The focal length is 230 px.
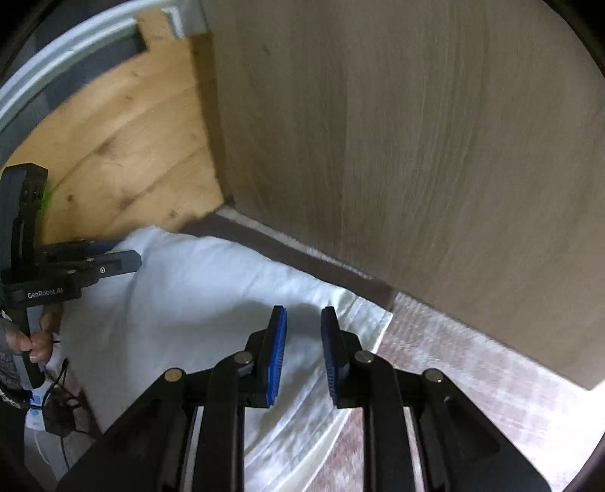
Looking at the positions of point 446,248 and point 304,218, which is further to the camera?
point 304,218

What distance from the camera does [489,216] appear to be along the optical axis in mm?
133

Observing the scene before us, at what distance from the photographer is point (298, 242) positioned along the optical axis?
0.301 metres

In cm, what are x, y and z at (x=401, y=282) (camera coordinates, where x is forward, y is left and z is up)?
(23.0, -10.4, -3.3)

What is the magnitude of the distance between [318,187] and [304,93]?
0.096 metres

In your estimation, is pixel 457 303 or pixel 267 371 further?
pixel 457 303

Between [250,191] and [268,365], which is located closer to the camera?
[268,365]

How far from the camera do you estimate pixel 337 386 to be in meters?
0.068

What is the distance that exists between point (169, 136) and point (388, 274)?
1.062 ft

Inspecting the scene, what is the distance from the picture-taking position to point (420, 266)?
203 millimetres

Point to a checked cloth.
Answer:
(492, 397)

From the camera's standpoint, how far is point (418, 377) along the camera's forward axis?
66 mm

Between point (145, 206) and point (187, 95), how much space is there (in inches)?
6.36

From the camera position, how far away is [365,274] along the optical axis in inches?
10.13

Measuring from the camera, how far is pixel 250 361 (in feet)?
0.238

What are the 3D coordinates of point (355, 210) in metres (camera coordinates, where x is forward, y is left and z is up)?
(0.218, -0.050, 0.040)

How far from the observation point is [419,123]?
0.434 ft

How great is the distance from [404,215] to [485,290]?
0.108 metres
